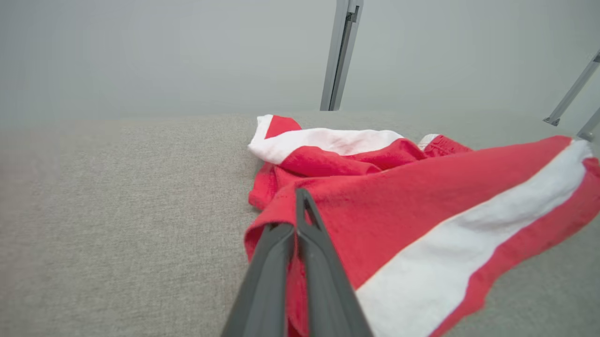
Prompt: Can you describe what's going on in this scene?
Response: A dark gripper is at a piece of red and white cloth, which is partly lifted above a speckled grey surface. Behind it is a plain pale backdrop with a few metallic bars or poles.

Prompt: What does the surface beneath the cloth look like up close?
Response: It is grey with a fine, speckled texture.

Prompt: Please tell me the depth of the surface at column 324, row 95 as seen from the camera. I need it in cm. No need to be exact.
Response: ~66 cm

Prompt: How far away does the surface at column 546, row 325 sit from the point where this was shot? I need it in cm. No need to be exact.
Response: ~13 cm

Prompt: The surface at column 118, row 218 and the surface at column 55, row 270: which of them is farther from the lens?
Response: The surface at column 118, row 218

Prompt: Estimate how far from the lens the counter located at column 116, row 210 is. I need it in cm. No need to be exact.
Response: ~17 cm

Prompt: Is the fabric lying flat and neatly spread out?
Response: No, it is bunched up and creased, with part of it raised off the surface.

